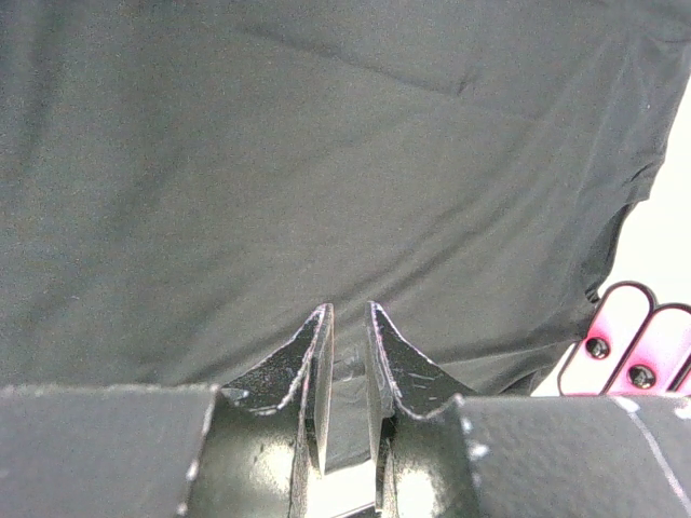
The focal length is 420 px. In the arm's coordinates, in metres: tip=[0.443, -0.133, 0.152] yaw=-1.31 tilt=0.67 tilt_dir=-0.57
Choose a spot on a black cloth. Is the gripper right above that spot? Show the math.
Black cloth: at (221, 167)
Going straight down, the gripper lands at: (235, 207)
Error right in the image ≈ -0.005 m
Error up in the image ≈ 0.025 m
Image right, in the arm's axes = (cos(yaw), sin(yaw)) = (cos(-1.31), sin(-1.31)) = (0.258, -0.966)
Image up, in the arm's axes = (-sin(yaw), cos(yaw)) = (0.966, 0.258)
Move = error right · image right + error up · image up = -0.005 · (0.258, -0.966) + 0.025 · (0.966, 0.258) = (0.023, 0.011) m
Goal = tip + move = (0.443, -0.133) + (0.023, 0.011) = (0.466, -0.122) m
Length of the move = √(0.023² + 0.011²) = 0.025 m
Lined up (within 0.02 m)? 0.025 ≥ 0.02, so no
